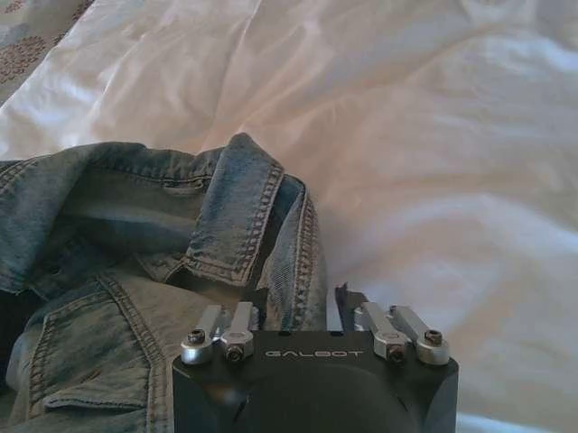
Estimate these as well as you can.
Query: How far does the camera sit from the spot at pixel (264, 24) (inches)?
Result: About 21.5 inches.
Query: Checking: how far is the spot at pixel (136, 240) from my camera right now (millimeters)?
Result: Somewhere near 341 millimeters.
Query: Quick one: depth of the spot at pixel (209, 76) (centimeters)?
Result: 52.1 centimeters.
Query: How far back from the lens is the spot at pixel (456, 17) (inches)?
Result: Roughly 17.8 inches from the viewpoint.
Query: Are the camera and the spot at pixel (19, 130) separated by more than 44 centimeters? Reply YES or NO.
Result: YES.
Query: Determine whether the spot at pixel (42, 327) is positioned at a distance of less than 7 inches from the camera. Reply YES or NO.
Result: NO.
